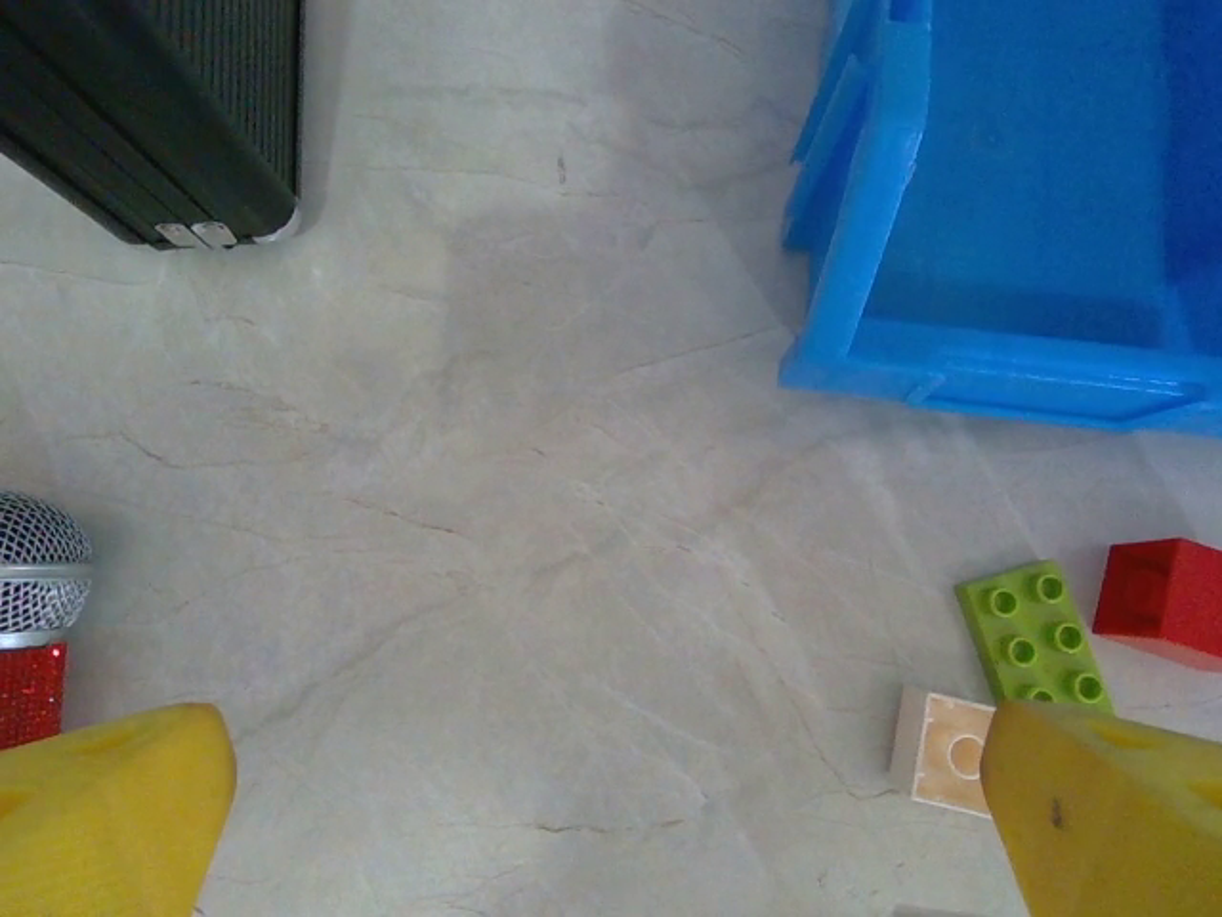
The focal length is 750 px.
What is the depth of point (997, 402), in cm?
22.8
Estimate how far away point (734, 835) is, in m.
0.238
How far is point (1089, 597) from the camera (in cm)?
25.0
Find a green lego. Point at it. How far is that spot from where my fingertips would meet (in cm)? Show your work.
Where the fingertips would meet: pixel (606, 744), depth: about 9.3 cm
Green lego: pixel (1020, 612), depth: about 24.1 cm
Ahead = object depth - fingertip depth = 24.1 - 9.3 = 14.8 cm
Right of the fingertips: about 13.5 cm
Down from the fingertips: about 1.4 cm
Distance = sqrt(ahead^2 + right^2 + down^2) = sqrt(14.8^2 + 13.5^2 + 1.4^2) = 20.1 cm
